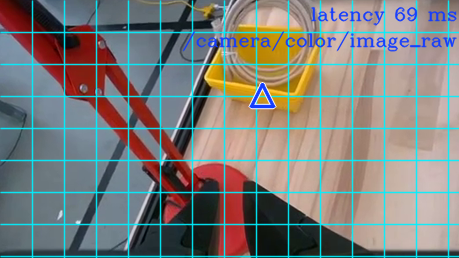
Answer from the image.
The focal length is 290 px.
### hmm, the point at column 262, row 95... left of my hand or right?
To line up with the point at column 262, row 95, the gripper must shift right.

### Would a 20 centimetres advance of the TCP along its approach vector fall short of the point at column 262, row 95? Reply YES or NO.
YES

